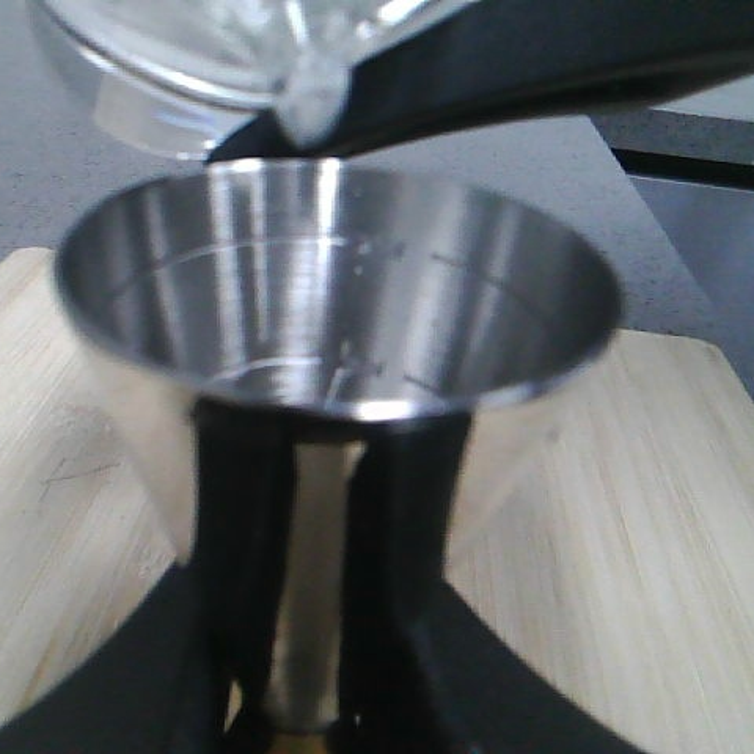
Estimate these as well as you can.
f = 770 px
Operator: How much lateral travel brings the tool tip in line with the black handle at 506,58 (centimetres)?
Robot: Right by 2.2 cm
